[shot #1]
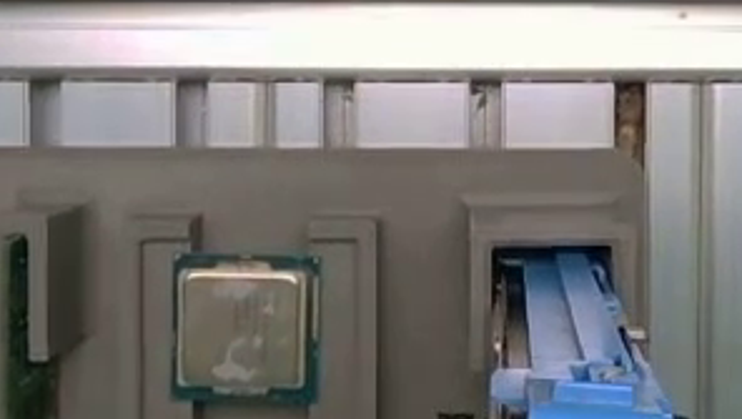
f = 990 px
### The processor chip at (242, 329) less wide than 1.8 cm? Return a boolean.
false

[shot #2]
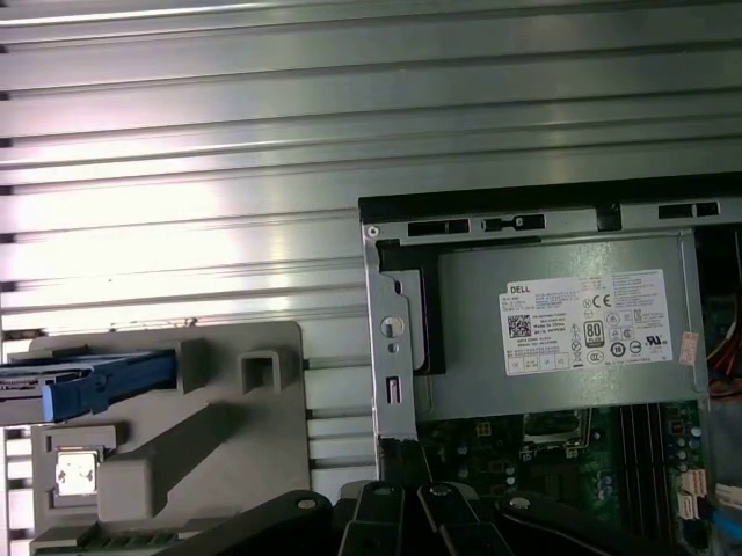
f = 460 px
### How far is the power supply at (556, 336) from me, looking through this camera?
Along the camera's viewing axis, the power supply at (556, 336) is 20.9 cm out.

